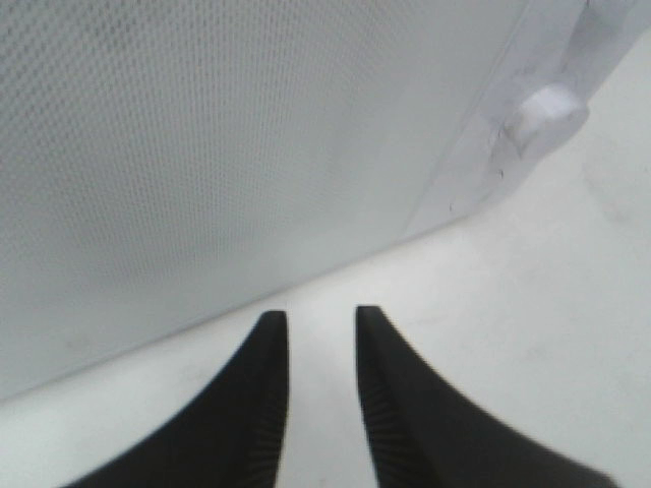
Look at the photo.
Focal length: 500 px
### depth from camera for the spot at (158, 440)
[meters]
0.070

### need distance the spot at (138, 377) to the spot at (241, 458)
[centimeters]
20.9

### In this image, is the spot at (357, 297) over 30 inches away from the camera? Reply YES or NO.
NO.

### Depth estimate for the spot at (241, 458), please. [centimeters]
6.5

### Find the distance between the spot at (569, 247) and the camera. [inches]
13.7

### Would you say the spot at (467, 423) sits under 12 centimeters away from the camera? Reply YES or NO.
YES.

